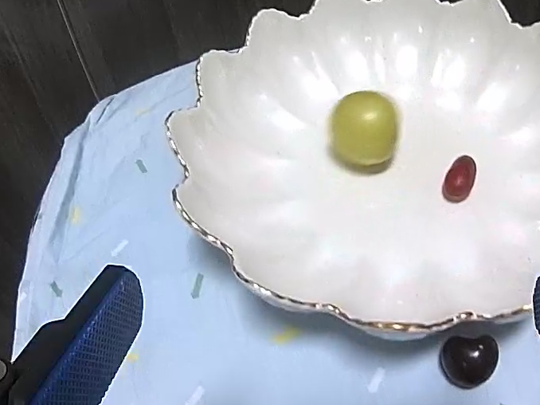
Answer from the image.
In order to be centred horizontally, the small red grape would have to be shifted to the left.
To reach the small red grape, the blue cloth @ x=225, y=387 would have to move horizontally in the image, toward the right.
To sit at the horizontal centre of the frame, the green round fruit @ x=361, y=130 should move left.
In this photo, the way the blue cloth @ x=225, y=387 must go, left or right, to reach the dark plum is right.
Sliding the green round fruit @ x=361, y=130 over to the dark plum would move it in the image in this vertical direction: down.
In this shot, the vertical image direction of the blue cloth @ x=225, y=387 with respect to the green round fruit @ x=361, y=130 is down.
the on-screen vertical direction for getting the small red grape to the dark plum is down
